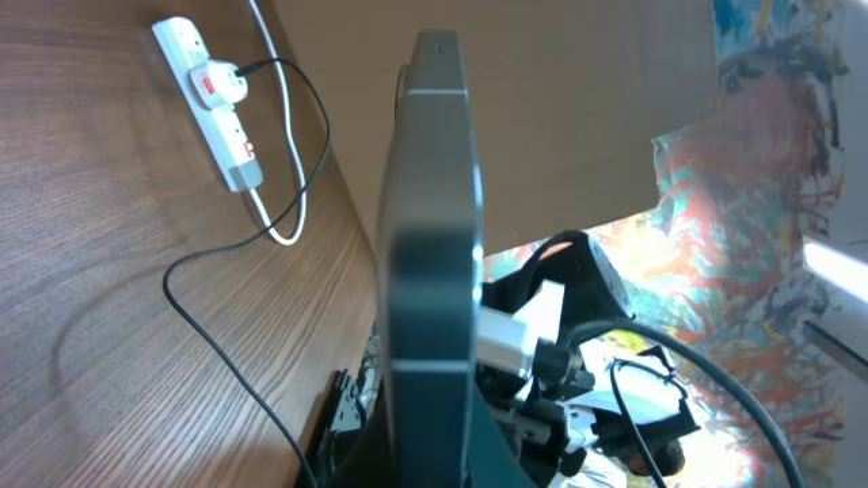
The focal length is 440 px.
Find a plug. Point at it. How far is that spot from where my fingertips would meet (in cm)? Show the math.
Where the fingertips would meet: at (430, 400), depth ~ 9.5 cm
Plug: at (221, 87), depth ~ 48.8 cm
Forward = object depth - fingertip depth = 48.8 - 9.5 = 39.3 cm
Right of the fingertips ~ -23.7 cm
Down from the fingertips ~ -21.0 cm
Straight-line distance = sqrt(forward**2 + right**2 + down**2) = sqrt(39.3**2 + (-23.7)**2 + (-21.0)**2) = 50.5 cm
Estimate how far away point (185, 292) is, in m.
0.425
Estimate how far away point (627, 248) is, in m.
2.478
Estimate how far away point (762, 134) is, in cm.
219.4
